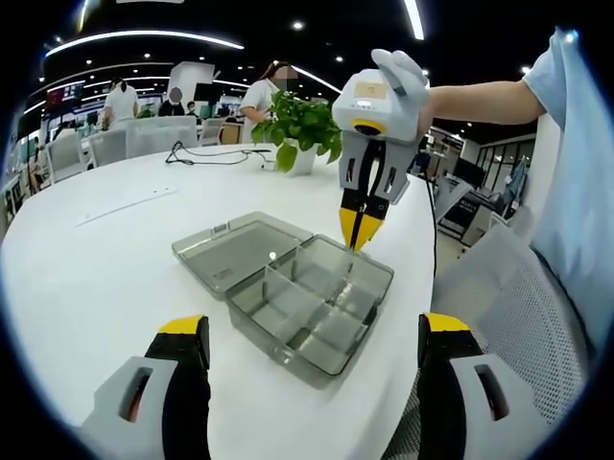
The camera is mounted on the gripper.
Operator: how much further is point 449,258 than point 198,305 from the cam
1: 1.83 m 2: 2.79 m 3: 4.27 m
Robot: 1
Operator: Along the optical axis, what's the offset from point 318,352 to point 452,135?
1: 2.36 m 2: 1.34 m 3: 4.16 m 4: 7.34 m
Robot: 3
Operator: Estimate the camera's range to point 224,78.
1: 2.21 m 2: 4.17 m
Robot: 2
Operator: Point 399,297 closer than 0.5 m to the lens?
1: No 2: Yes
Robot: 2
Operator: How much distance separates the camera from point 264,241?
1: 0.06 m 2: 0.58 m 3: 0.28 m 4: 0.13 m
Robot: 3
Operator: How far off is point 318,352 from point 452,135?
1: 30.07 m 2: 2.98 m 3: 6.44 m 4: 13.92 m
Robot: 3
